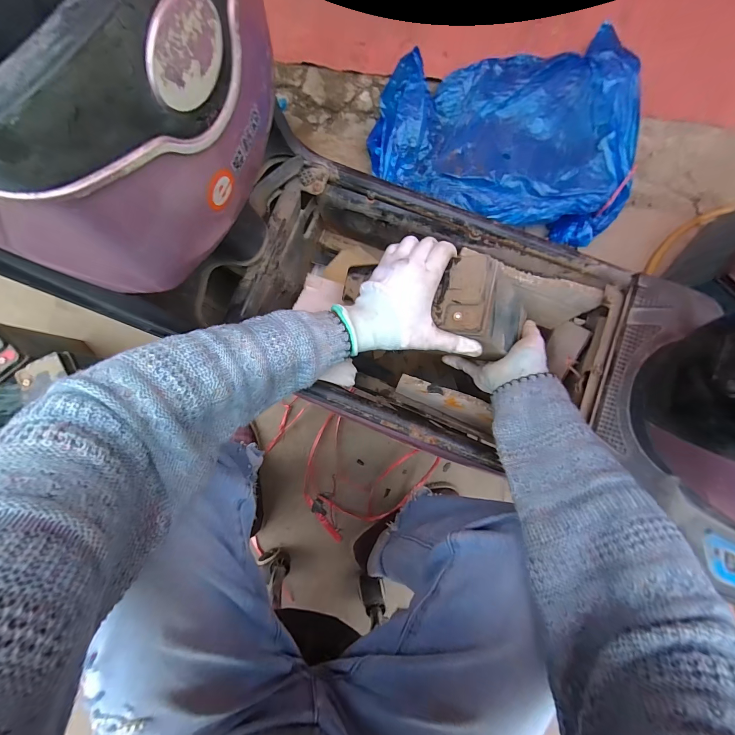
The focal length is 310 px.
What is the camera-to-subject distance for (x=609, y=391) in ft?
1.081

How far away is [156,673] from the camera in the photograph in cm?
24.8

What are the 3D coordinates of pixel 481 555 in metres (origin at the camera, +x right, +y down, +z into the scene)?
(0.101, 0.168, 0.280)

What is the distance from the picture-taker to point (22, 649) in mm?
113

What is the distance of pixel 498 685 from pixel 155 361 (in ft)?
1.180

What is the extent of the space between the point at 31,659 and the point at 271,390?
0.186 meters

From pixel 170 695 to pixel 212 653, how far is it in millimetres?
38

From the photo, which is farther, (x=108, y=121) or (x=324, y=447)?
(x=324, y=447)

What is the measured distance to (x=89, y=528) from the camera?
5.82 inches

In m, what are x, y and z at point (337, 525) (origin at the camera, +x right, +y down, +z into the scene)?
(-0.062, 0.319, 0.634)

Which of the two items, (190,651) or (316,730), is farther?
(316,730)

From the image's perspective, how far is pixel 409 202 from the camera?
368 millimetres

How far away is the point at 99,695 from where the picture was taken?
24.8 centimetres

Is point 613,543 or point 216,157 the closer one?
point 216,157

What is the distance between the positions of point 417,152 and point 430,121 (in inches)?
3.60

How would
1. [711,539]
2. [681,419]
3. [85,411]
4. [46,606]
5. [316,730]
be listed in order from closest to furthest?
1. [46,606]
2. [85,411]
3. [681,419]
4. [316,730]
5. [711,539]

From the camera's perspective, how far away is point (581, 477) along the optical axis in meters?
0.251

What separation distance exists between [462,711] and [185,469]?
302 millimetres

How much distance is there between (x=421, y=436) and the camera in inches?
13.24

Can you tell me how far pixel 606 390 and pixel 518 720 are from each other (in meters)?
0.299

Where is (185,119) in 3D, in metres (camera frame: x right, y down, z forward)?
(-0.087, -0.119, 0.151)

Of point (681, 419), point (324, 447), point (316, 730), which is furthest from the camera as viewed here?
point (324, 447)

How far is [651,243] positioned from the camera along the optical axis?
745mm
